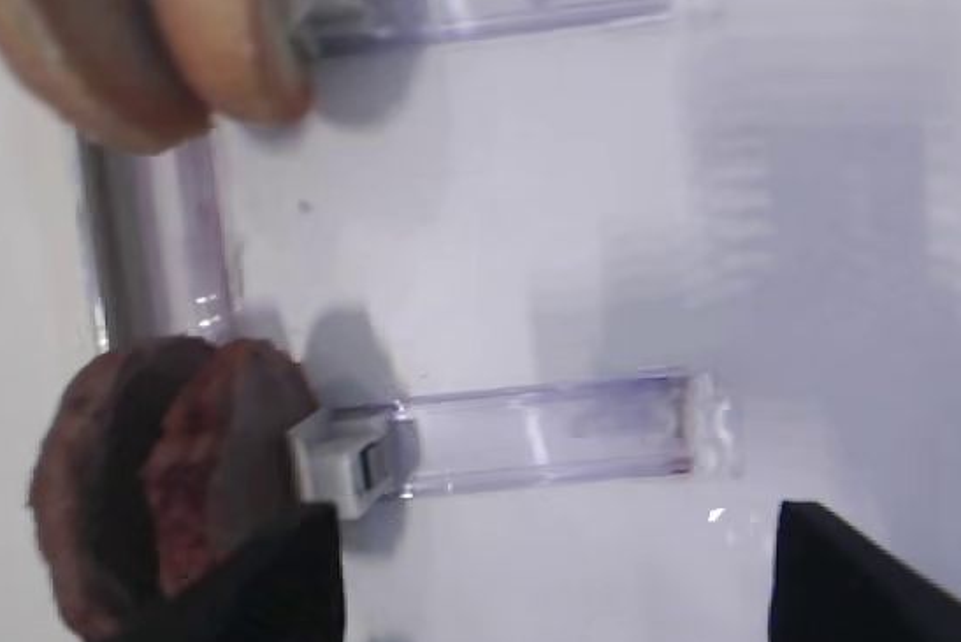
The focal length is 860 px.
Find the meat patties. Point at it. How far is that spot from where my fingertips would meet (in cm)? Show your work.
Where the fingertips would meet: pixel (555, 558), depth ≈ 12.2 cm
Meat patties: pixel (150, 481), depth ≈ 20.4 cm
Ahead = object depth - fingertip depth = 20.4 - 12.2 = 8.2 cm
Right of the fingertips ≈ -9.6 cm
Down from the fingertips ≈ -0.2 cm
Distance = sqrt(ahead^2 + right^2 + down^2) = sqrt(8.2^2 + (-9.6)^2 + (-0.2)^2) = 12.6 cm
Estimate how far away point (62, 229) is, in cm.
28.8
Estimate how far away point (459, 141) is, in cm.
27.8
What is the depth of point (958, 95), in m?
0.268
